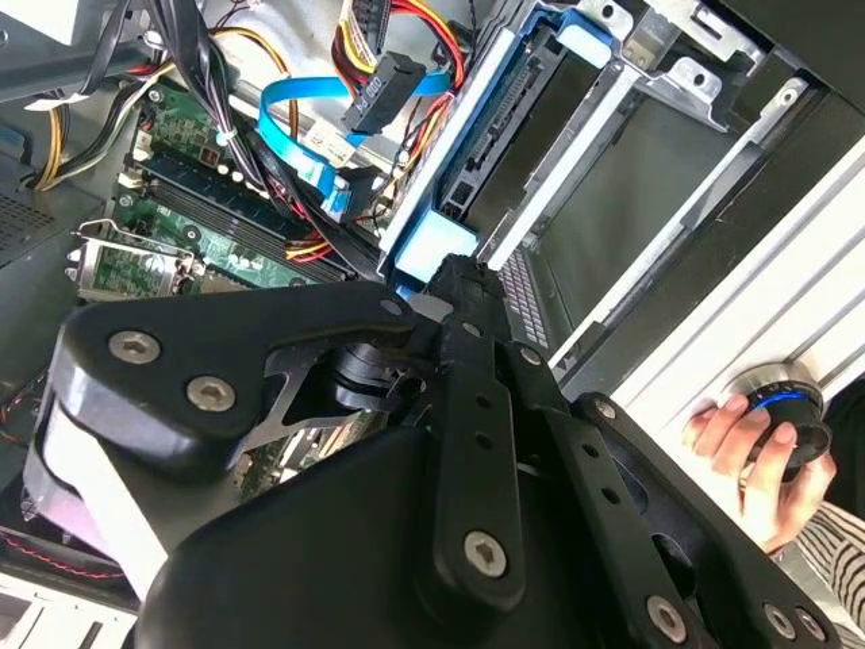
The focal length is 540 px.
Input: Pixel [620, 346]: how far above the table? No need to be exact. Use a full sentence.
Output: Pixel [620, 346] is 7 inches above the table.
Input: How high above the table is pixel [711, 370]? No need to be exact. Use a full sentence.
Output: Pixel [711, 370] is 0 inches above the table.
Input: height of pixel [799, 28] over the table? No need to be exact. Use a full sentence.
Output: Pixel [799, 28] is 7 inches above the table.
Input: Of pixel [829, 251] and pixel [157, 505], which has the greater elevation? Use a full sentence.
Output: The one that's higher is pixel [157, 505].
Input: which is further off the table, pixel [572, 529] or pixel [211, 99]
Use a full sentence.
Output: The one that's higher is pixel [572, 529].
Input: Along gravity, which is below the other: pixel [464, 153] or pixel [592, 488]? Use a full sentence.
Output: The one that's lower is pixel [464, 153].
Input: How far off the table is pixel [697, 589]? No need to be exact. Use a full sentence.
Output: Pixel [697, 589] is 11 inches above the table.
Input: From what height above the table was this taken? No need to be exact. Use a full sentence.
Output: The lens's height over the table is 13 inches.
